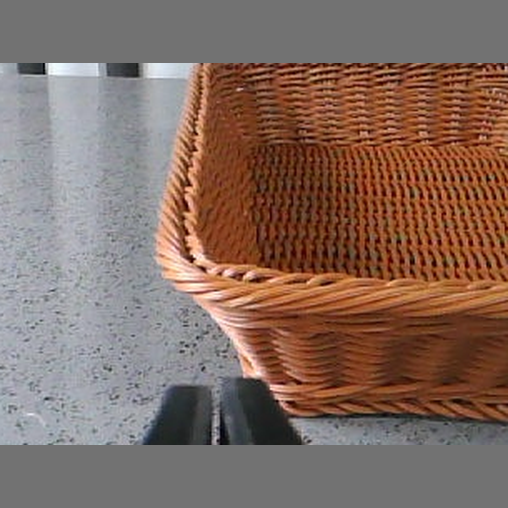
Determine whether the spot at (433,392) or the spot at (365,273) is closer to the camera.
the spot at (433,392)
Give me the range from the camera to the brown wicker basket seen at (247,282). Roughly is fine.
27 cm
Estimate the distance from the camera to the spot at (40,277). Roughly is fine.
40 cm
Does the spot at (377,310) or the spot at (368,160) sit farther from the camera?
the spot at (368,160)
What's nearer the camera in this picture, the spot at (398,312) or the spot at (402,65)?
the spot at (398,312)
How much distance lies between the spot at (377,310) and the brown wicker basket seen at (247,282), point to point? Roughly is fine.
4 cm
